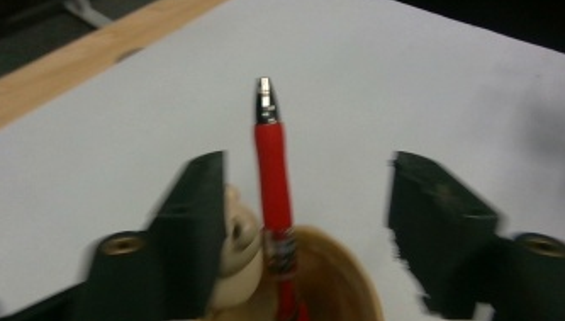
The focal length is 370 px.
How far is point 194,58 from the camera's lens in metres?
0.355

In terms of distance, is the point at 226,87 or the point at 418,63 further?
the point at 418,63

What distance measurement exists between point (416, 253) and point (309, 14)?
0.383 meters

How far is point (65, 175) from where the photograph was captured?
255mm

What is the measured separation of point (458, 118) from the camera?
31.4 centimetres

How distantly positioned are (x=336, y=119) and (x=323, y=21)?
160 millimetres

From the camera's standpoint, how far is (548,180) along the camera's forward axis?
272mm

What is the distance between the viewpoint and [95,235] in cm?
22.6

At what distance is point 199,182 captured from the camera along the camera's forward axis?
0.278ft

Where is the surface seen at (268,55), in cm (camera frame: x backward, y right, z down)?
(-36.5, -1.4, -10.3)

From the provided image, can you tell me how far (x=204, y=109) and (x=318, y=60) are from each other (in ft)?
0.414

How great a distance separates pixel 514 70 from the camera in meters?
0.363

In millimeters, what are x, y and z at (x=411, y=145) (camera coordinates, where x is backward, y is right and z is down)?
(-291, 101, -12)

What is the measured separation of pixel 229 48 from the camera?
14.54 inches

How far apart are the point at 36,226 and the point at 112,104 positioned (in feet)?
0.393

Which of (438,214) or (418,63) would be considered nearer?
(438,214)

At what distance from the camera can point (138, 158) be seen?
269 mm

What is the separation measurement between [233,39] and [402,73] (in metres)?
0.172

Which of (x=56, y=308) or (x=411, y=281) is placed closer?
(x=56, y=308)

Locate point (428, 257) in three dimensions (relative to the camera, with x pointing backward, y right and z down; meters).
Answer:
(-0.083, 0.033, 0.022)

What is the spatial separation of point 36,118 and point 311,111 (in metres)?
0.223

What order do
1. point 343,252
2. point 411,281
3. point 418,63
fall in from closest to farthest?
point 343,252 → point 411,281 → point 418,63

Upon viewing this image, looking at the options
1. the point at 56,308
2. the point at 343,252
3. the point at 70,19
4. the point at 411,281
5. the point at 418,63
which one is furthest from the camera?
the point at 70,19
